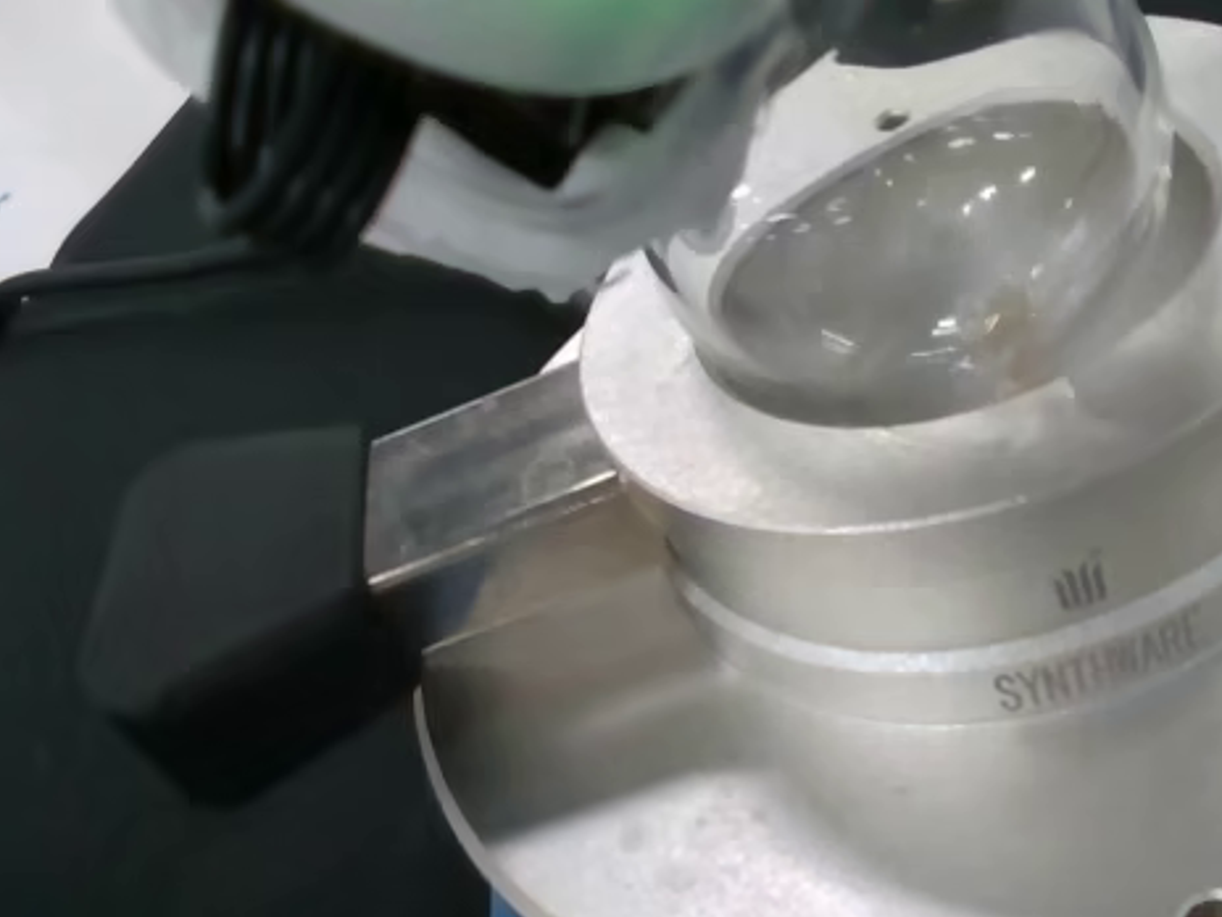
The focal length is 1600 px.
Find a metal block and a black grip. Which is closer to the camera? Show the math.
Metal block: at (1009, 604), depth ≈ 14.3 cm
Black grip: at (248, 610), depth ≈ 16.6 cm
Depths: 14.3 < 16.6
Closer: metal block
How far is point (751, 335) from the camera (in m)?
0.152
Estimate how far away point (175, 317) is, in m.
0.475
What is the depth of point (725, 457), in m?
0.151
